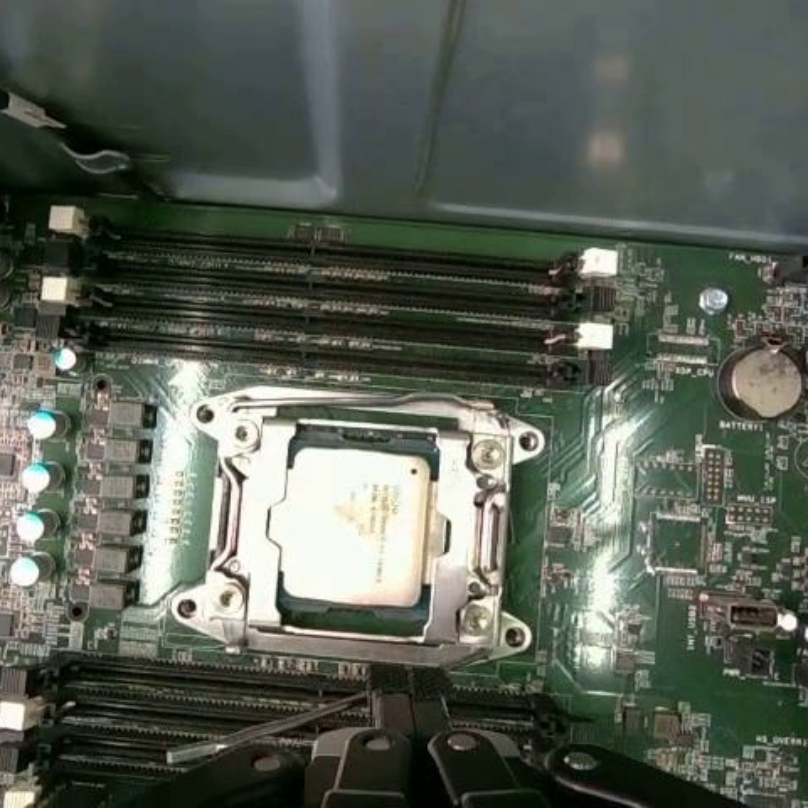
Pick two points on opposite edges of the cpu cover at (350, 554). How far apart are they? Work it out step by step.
Actual size ≈ 7.5 cm
Edge pixels: (344, 656), (360, 394)
Size in pixels = √((360 - 344)² + (656 - 394)²) = 262 px
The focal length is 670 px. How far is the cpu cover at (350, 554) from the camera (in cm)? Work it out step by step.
Depth = focal length × actual size / size in pixels = 670 × 7.5 / 262 = 19.2 cm
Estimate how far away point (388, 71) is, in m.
0.13
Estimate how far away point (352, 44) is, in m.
0.12
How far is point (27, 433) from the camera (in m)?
0.20
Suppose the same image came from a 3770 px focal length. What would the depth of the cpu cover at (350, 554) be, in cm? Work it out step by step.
Depth = focal length × actual size / size in pixels = 3770 × 7.5 / 262 = 107.9 cm
